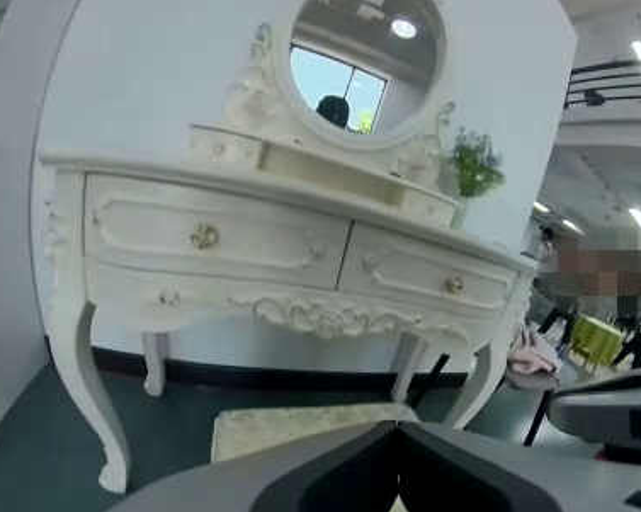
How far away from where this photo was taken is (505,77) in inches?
29.16

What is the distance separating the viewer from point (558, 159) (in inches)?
104.22

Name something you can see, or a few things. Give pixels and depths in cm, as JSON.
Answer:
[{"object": "table", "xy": [279, 254], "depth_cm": 38.5}, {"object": "stool", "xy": [300, 427], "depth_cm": 33.6}]

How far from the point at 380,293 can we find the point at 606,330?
3480 millimetres

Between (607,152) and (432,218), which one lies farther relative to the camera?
(607,152)

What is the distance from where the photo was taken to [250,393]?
919 mm

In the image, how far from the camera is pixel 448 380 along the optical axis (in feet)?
3.507

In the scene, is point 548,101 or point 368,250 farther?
point 548,101

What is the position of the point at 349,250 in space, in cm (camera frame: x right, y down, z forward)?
(4.4, -0.8, 40.2)

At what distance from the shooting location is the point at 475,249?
393 millimetres

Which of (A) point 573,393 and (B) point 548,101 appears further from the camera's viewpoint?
(B) point 548,101

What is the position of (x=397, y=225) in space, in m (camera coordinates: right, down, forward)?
(0.115, -0.049, 0.385)

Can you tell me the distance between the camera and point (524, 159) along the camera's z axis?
85.7 centimetres

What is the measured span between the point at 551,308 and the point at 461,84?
979mm

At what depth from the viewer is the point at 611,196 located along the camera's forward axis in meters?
2.566

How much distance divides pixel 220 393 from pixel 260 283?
0.740m

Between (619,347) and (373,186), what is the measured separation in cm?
376.1

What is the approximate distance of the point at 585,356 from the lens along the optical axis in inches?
73.92
